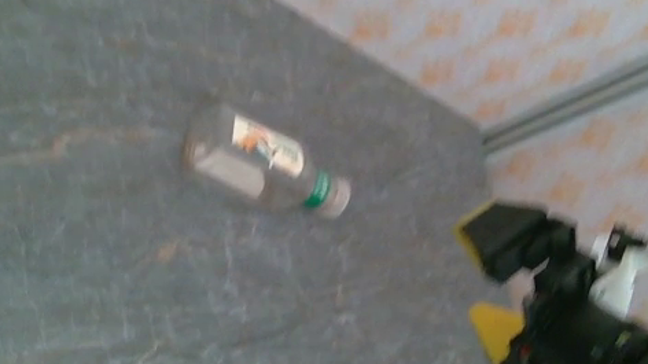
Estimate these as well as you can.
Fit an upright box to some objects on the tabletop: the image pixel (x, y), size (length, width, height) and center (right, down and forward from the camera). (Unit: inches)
clear plastic bottle: [258, 164]; [6.3, 1.9, 2.4]; [-1.9, -0.2, 19.4] in

